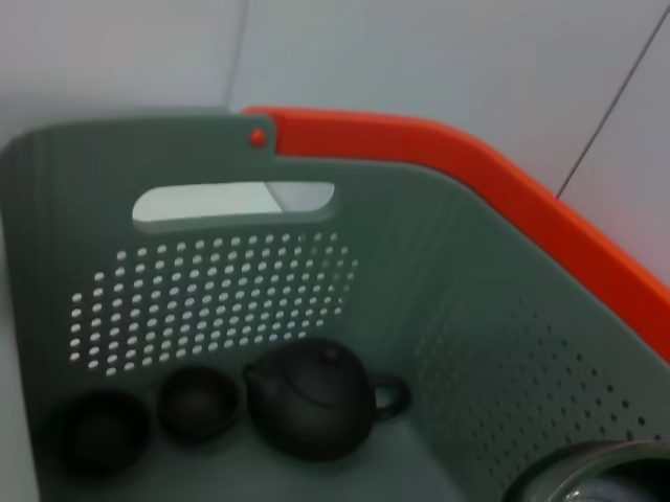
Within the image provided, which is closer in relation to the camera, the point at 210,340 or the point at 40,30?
the point at 210,340

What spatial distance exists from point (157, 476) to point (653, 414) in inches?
9.77

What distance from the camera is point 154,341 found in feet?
1.157

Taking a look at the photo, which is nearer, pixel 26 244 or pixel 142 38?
pixel 26 244

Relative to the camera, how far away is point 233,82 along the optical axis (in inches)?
25.85

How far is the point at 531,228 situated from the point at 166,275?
18.8 cm

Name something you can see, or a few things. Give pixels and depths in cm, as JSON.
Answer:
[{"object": "perforated wall", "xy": [242, 294], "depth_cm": 36.1}, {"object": "black teapot", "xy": [315, 409], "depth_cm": 36.2}]

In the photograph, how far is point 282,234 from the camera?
346 mm

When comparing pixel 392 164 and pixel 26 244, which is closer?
pixel 26 244

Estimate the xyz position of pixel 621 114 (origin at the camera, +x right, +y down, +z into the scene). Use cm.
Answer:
(13.6, -6.8, 31.0)

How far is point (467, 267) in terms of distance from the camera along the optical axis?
14.14 inches

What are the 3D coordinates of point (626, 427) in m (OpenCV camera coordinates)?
(0.130, 0.079, 0.293)

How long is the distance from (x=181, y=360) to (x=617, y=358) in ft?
0.770

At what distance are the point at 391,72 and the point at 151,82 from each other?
0.921 feet

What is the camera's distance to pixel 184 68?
0.630 meters

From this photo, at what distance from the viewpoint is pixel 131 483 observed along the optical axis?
336mm

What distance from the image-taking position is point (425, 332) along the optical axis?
40.0 centimetres

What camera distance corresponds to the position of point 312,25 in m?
0.544
